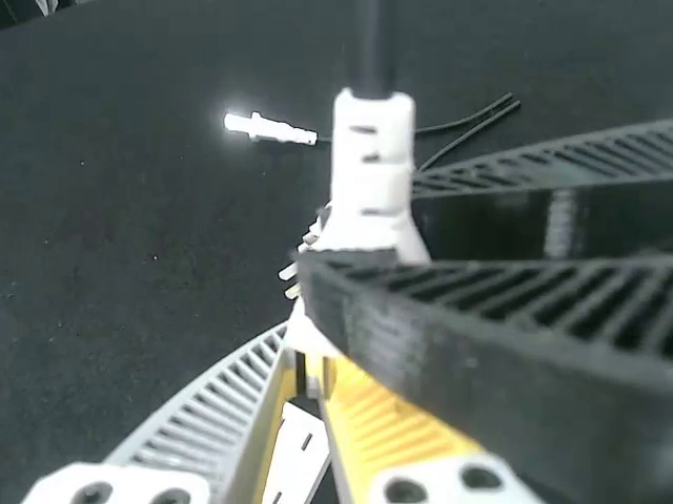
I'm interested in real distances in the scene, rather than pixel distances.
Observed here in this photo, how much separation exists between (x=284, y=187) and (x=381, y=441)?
203 mm

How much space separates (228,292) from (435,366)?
7.41 inches

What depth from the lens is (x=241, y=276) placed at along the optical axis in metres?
0.24

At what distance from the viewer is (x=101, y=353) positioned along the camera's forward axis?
22.0cm

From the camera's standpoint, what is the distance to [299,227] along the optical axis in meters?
0.26

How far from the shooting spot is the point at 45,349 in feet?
0.73

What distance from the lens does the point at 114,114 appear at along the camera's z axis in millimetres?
309

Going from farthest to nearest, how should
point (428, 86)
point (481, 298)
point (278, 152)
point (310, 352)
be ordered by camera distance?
point (428, 86) > point (278, 152) > point (310, 352) > point (481, 298)

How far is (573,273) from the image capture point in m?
0.06

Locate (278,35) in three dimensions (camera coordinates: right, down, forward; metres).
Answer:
(-0.035, -0.155, 0.353)

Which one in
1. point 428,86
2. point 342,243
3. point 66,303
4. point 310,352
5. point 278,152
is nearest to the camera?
point 342,243

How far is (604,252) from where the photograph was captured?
3.27 inches

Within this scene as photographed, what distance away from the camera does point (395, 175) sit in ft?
0.26

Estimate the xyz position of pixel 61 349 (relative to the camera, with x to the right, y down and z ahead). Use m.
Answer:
(-0.122, 0.048, 0.222)

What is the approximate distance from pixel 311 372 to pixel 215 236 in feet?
0.51

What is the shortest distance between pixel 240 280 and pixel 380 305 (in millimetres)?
184

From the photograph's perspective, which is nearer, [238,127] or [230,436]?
[230,436]

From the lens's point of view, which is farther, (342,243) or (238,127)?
(238,127)

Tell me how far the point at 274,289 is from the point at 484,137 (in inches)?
6.29

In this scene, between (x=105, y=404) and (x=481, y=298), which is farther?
(x=105, y=404)

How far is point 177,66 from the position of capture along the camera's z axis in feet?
1.10

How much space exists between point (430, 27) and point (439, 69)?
0.159ft

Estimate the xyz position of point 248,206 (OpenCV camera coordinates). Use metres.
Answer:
(-0.043, -0.022, 0.266)
